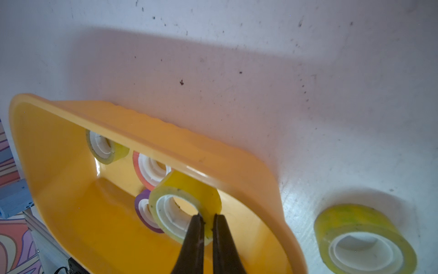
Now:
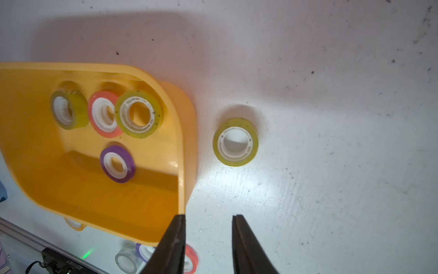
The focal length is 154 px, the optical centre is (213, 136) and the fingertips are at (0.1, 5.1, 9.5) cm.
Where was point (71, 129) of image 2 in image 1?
[108, 164]
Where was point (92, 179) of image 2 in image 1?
[122, 214]
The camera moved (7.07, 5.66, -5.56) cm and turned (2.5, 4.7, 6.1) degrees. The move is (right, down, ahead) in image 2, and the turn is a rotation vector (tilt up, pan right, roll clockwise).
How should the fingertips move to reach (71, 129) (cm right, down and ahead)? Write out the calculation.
In image 1: (108, 164)
Lens distortion: small
With the camera's turn undone = (108, 164) rotated by (-2.5, -4.7, -6.1) degrees = (91, 186)
Disparity in y = 186 - 129 = 57 px
Pixels from centre = 186 - 136 = 50 px
Depth = (focal length · move down - pixels from centre · move ahead) / disparity = (154 · 5.66 - 50 · (-5.56)) / 57 = (871.64 - (-278)) / 57 = 1149.64 / 57 = 20.2 cm
Right of the camera = (x - centre x) · depth / focal length = (71 - 213) · 20.2 / 154 = -18.6 cm
Down from the camera = (y - centre y) · depth / focal length = (129 - 136) · 20.2 / 154 = -0.9 cm
From the fingertips = (right, down, depth) - fingertips = (-18.6, -0.9, 20.2) - (0.1, 5.1, 9.5) = (-18.7, -6.0, 10.7) cm
Would the fingertips close on that exact spot? no
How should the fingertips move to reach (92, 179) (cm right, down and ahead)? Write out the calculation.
In image 1: (122, 214)
Lens distortion: small
With the camera's turn undone = (122, 214) rotated by (-2.5, -4.7, -6.1) degrees = (112, 238)
Disparity in y = 238 - 179 = 59 px
Pixels from centre = 238 - 136 = 102 px
Depth = (focal length · move down - pixels from centre · move ahead) / disparity = (154 · 5.66 - 102 · (-5.56)) / 59 = (871.64 - (-567.12)) / 59 = 1438.76 / 59 = 24.4 cm
Right of the camera ≈ -19.1 cm
Down from the camera ≈ 6.3 cm
From the fingertips = (right, down, depth) - fingertips = (-19.1, 6.3, 24.4) - (0.1, 5.1, 9.5) = (-19.2, 1.2, 14.9) cm
Would the fingertips close on that exact spot? no
